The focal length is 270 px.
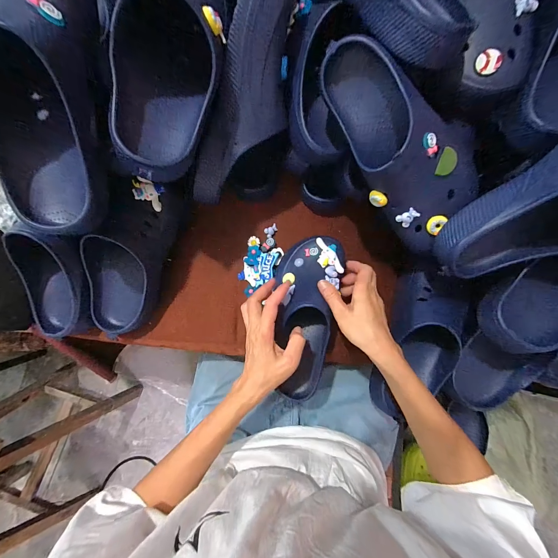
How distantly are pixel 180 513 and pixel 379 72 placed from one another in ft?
1.785

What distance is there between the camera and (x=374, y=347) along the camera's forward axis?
335mm

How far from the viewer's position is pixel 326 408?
525 millimetres

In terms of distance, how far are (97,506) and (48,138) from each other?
0.424 m

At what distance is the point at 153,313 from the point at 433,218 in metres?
0.444

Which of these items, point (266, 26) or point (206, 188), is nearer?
point (266, 26)

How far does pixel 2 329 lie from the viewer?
488mm

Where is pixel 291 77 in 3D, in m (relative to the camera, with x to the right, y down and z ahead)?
(0.018, -0.275, 0.369)

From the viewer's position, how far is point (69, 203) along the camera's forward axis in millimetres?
294

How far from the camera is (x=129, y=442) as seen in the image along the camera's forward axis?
1034 mm

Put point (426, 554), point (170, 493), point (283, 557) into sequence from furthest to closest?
1. point (170, 493)
2. point (426, 554)
3. point (283, 557)

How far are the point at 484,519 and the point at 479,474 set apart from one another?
0.051 metres

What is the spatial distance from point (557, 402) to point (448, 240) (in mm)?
1236

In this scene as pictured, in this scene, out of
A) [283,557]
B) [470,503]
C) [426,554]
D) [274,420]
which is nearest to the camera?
[283,557]

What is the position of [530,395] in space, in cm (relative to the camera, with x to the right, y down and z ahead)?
(98.5, 45.6, 105.6)

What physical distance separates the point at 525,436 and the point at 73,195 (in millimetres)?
1231

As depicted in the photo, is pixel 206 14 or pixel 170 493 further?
pixel 170 493

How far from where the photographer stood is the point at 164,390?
42.40 inches

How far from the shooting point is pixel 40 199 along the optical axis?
0.297 m

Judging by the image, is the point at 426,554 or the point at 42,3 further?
the point at 426,554

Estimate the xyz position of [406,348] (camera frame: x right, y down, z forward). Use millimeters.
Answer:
(213, 117, 452)

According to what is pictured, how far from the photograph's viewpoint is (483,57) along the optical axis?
0.319 meters

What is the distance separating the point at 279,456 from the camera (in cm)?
41.8
